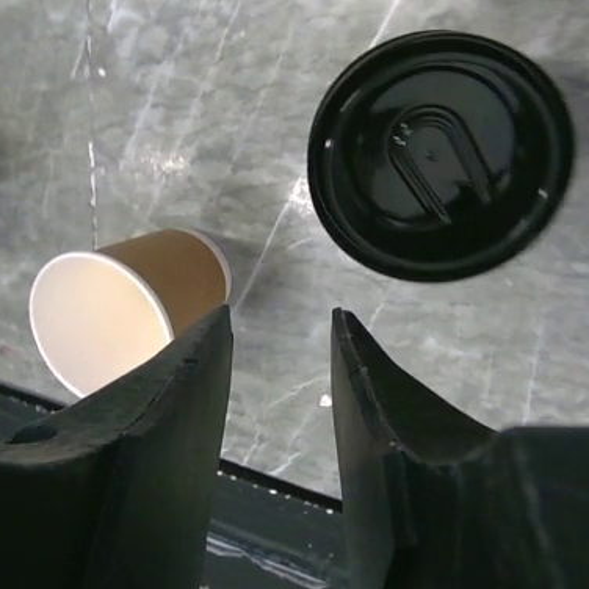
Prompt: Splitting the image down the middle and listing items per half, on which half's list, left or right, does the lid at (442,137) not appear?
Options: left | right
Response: left

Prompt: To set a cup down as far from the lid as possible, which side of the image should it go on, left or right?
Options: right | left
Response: left

